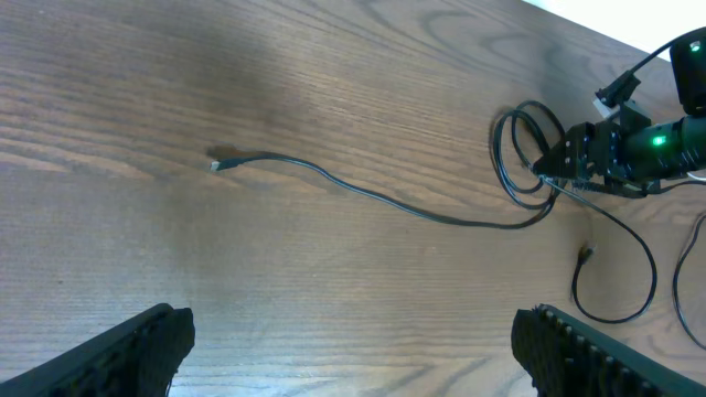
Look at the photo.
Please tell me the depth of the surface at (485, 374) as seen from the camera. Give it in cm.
41.3

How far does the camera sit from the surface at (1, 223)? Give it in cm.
26.3

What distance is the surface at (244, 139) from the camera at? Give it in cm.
34.9

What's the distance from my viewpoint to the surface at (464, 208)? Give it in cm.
44.6

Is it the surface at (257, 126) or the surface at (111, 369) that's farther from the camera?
surface at (257, 126)

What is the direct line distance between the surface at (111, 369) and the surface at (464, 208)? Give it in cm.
42.2

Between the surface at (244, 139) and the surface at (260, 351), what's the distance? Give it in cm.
19.8

